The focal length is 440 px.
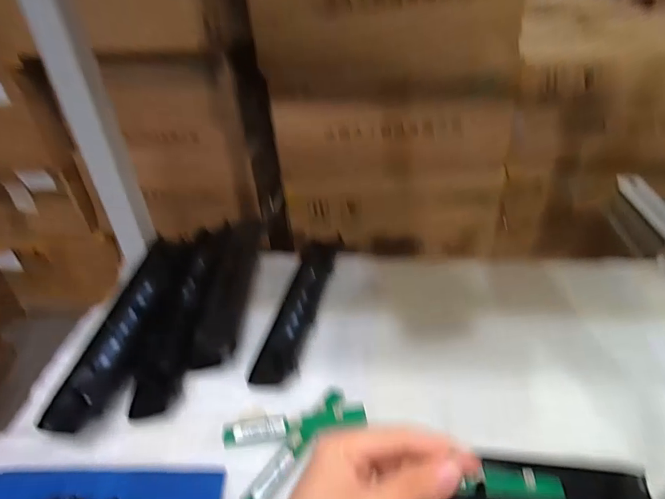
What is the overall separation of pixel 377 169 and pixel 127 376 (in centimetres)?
79.7

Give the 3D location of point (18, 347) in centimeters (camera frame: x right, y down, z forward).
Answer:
(-112.8, 35.1, 158.8)

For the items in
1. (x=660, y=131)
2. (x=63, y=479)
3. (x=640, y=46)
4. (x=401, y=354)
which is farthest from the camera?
(x=660, y=131)

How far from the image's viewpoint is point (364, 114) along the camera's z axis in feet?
3.340

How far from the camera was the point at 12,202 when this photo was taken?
4.690ft

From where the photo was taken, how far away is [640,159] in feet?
3.425

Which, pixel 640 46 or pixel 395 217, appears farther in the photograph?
pixel 395 217

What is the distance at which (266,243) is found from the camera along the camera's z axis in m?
1.454

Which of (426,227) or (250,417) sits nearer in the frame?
(250,417)

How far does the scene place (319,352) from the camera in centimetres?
50.7

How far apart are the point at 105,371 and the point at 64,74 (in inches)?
13.07

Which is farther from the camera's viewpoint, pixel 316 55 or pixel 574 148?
pixel 574 148

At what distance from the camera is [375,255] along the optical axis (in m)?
1.217

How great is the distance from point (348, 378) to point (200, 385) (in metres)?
0.158

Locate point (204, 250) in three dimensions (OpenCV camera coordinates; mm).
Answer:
(-183, 1, 628)

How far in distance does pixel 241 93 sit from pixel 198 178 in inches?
12.27

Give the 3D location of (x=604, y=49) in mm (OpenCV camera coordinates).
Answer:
(566, -417, 922)

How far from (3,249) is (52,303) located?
264mm

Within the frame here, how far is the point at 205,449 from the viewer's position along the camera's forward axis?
1.373 ft

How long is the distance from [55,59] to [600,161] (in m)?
1.119

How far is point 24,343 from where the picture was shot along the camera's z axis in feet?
5.292

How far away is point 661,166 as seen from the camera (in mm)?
1038

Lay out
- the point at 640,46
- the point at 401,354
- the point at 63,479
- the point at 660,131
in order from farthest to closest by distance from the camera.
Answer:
the point at 660,131
the point at 640,46
the point at 401,354
the point at 63,479
